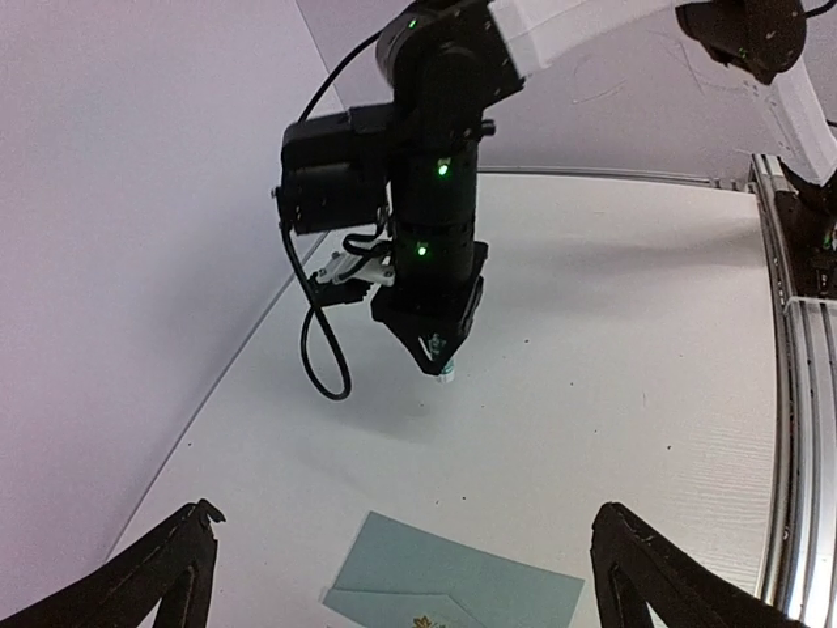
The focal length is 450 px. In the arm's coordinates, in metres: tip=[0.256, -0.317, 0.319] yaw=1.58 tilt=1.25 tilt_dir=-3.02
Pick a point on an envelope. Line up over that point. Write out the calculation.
Envelope: pixel (406, 576)
Going straight down, the gripper lands at: (521, 620)
Offset right in the picture ≈ -0.103 m
Offset up in the picture ≈ 0.053 m
Picture right, in the arm's axes = (cos(yaw), sin(yaw)) = (cos(1.58), sin(1.58)) = (-0.009, 1.000)
Picture up, in the arm's axes = (-sin(yaw), cos(yaw)) = (-1.000, -0.009)
Move = offset right × picture right + offset up × picture up = -0.103 × (-0.009, 1.000) + 0.053 × (-1.000, -0.009) = (-0.052, -0.103) m
Target = tip + move = (0.256, -0.317) + (-0.052, -0.103) = (0.204, -0.420) m
Distance to move = √((-0.052)² + (-0.103)²) = 0.115 m
Already lined up (within 0.02 m)? 0.115 ≥ 0.02, so no
